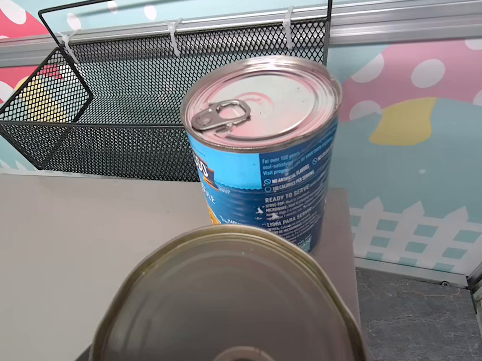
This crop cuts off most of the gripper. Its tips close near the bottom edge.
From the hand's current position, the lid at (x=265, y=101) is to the right.
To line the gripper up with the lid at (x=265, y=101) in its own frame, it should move 1.0 in right and 2.5 in up.
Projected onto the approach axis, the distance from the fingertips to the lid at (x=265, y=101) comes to 3.8 in.
